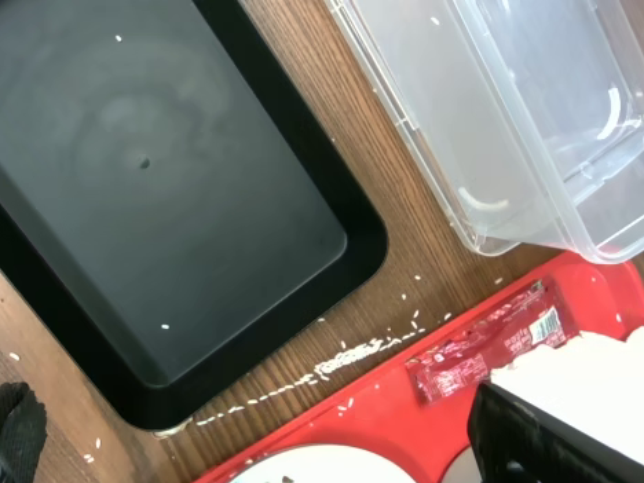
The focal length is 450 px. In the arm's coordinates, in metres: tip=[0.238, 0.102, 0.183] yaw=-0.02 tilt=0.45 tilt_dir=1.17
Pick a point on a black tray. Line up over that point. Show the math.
Black tray: at (105, 125)
Spot straight below the gripper: (201, 288)
Offset right in the image ≈ -0.060 m
Offset up in the image ≈ 0.102 m
Image right, in the arm's axes = (cos(yaw), sin(yaw)) = (cos(-0.02), sin(-0.02)) = (1.000, -0.020)
Image up, in the arm's axes = (-sin(yaw), cos(yaw)) = (0.020, 1.000)
Move = offset right × image right + offset up × image up = -0.060 × (1.000, -0.020) + 0.102 × (0.020, 1.000) = (-0.058, 0.103) m
Target = tip + move = (0.238, 0.102) + (-0.058, 0.103) = (0.180, 0.205) m
Distance to move = √((-0.058)² + 0.103²) = 0.118 m
Already lined up (within 0.02 m)? 0.118 ≥ 0.02, so no
